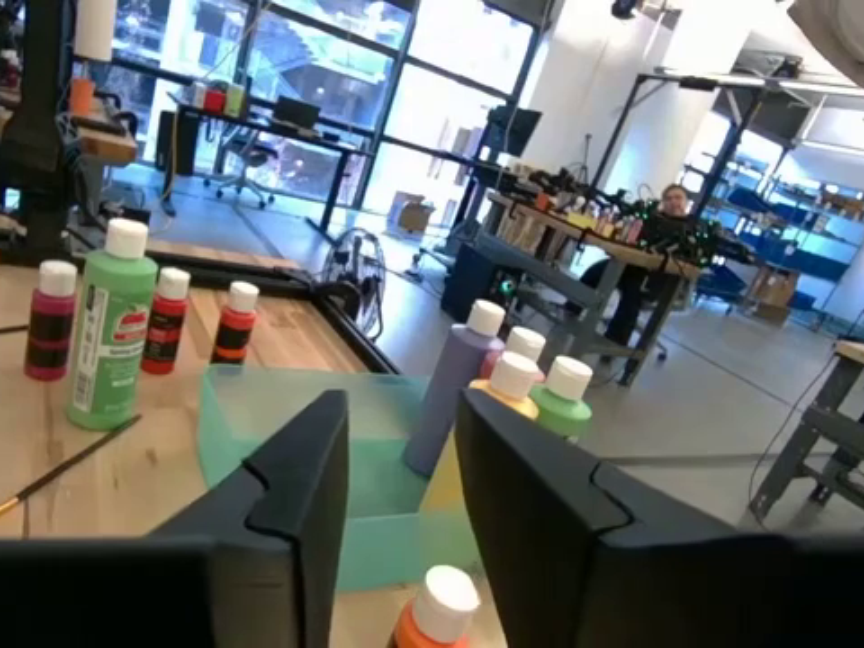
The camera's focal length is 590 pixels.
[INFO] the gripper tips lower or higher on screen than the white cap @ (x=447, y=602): higher
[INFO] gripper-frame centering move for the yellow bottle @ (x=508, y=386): right by 8.7 cm, down by 12.0 cm
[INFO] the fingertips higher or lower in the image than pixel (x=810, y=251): lower
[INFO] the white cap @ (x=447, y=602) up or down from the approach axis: down
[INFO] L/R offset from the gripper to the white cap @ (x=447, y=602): right by 2.9 cm
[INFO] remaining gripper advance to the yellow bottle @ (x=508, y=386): 24.7 cm
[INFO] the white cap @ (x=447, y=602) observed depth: 26.0 cm
